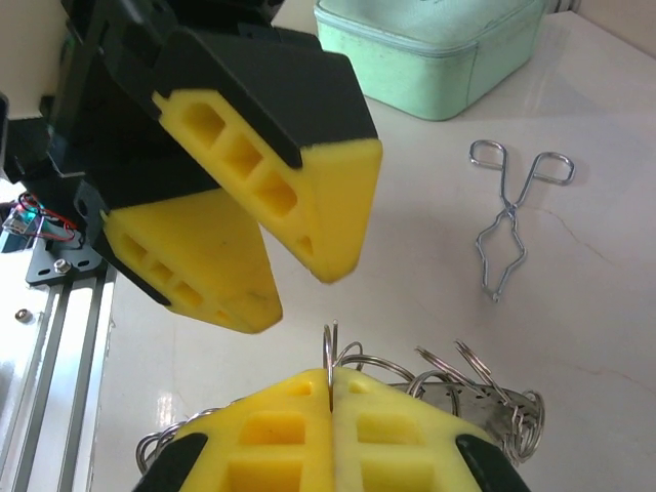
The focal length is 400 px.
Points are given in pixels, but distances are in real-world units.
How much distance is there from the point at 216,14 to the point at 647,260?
0.384 m

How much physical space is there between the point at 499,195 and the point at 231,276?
13.12 inches

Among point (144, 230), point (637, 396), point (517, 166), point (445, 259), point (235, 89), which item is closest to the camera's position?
point (235, 89)

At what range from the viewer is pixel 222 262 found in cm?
14.2

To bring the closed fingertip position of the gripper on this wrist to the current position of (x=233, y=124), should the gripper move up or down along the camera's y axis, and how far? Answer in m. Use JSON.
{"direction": "up", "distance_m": 0.062}

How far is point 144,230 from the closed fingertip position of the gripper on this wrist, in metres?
0.080

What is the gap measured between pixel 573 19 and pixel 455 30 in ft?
1.148

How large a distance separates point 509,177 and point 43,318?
0.456 m

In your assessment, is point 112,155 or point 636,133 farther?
point 636,133

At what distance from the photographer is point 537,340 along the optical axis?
0.975 ft

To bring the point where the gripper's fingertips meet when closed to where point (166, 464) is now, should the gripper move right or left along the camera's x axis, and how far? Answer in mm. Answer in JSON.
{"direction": "left", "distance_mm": 24}

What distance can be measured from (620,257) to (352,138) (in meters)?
0.342

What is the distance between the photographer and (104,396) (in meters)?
0.294

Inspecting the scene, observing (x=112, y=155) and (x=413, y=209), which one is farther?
(x=413, y=209)

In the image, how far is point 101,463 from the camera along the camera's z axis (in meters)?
0.264

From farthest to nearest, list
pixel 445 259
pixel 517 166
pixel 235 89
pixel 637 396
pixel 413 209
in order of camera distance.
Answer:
1. pixel 517 166
2. pixel 413 209
3. pixel 445 259
4. pixel 637 396
5. pixel 235 89

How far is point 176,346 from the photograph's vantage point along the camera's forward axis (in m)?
0.316

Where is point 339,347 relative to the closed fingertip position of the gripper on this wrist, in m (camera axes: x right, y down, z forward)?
(0.009, 0.044, 0.212)

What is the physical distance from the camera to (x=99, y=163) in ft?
0.434

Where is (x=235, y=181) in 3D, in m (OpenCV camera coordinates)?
(-0.022, -0.016, 0.099)

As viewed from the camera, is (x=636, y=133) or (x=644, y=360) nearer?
(x=644, y=360)

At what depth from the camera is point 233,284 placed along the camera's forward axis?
0.457ft

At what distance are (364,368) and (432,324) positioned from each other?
0.211ft

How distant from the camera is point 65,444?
275 mm

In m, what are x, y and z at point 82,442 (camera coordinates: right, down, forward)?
(-0.168, 0.135, 0.275)

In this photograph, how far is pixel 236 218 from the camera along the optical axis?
0.156 metres

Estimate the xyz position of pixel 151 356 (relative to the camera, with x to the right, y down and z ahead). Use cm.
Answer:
(-13.6, 8.6, 31.2)
